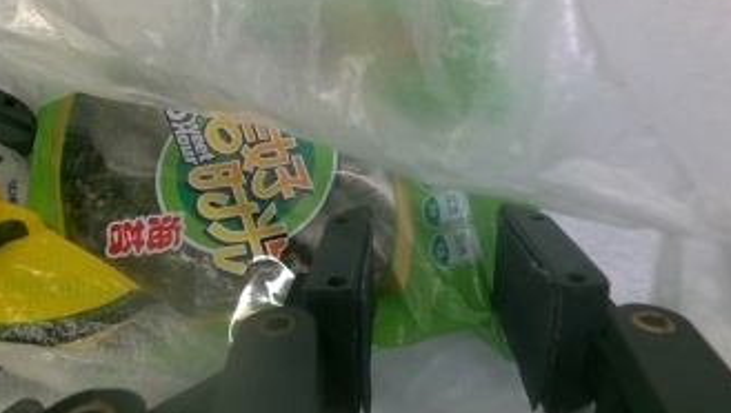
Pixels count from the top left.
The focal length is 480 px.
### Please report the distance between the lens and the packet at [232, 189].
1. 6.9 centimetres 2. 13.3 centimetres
2.

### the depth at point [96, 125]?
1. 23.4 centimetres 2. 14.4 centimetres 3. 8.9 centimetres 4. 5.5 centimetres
2.

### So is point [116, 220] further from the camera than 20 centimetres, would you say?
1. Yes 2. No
2.

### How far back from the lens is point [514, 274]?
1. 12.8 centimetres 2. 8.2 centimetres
2.

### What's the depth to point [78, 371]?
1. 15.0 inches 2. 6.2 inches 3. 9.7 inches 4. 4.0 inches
4.

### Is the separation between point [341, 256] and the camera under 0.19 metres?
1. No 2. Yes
2.

